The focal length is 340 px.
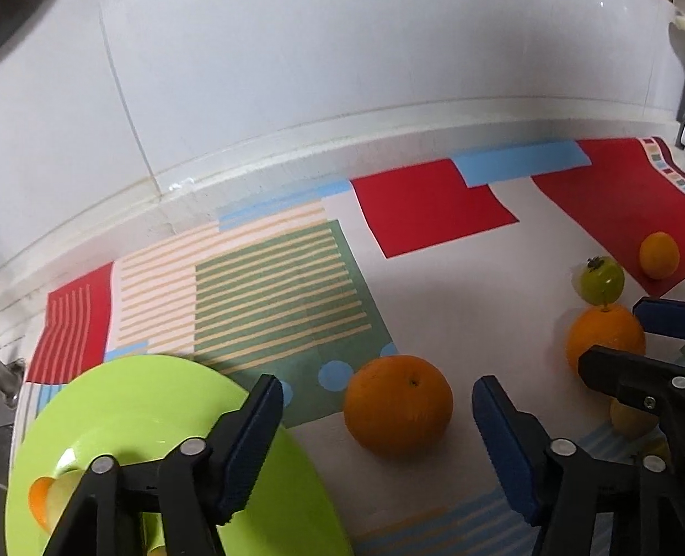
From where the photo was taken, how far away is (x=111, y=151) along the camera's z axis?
202mm

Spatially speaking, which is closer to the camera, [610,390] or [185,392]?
[610,390]

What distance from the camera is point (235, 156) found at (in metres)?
0.24

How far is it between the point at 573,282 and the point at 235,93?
259mm

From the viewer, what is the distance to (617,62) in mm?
234

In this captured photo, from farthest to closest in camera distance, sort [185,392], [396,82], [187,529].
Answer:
[396,82] → [185,392] → [187,529]

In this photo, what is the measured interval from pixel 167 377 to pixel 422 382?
0.395 feet

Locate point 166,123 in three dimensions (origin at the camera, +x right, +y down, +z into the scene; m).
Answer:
(-0.131, -0.113, 0.205)

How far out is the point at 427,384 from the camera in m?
0.11

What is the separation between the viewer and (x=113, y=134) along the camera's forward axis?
0.636ft

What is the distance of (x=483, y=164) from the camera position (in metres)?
0.26

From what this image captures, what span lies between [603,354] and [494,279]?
0.09 metres

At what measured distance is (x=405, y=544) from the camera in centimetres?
9.7

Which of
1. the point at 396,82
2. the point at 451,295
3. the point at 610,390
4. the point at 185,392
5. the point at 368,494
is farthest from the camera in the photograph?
the point at 396,82

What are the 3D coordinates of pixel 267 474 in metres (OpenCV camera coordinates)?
(-0.030, 0.074, 0.111)

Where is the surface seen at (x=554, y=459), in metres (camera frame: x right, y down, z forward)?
(0.049, 0.043, 0.060)

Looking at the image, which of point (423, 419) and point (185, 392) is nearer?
point (423, 419)

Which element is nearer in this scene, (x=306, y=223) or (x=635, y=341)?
(x=635, y=341)

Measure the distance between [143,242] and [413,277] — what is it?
213 mm

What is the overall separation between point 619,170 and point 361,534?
37.4cm

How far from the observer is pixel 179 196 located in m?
0.23

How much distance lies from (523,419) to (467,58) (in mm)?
274

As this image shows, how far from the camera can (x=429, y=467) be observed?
0.390 ft
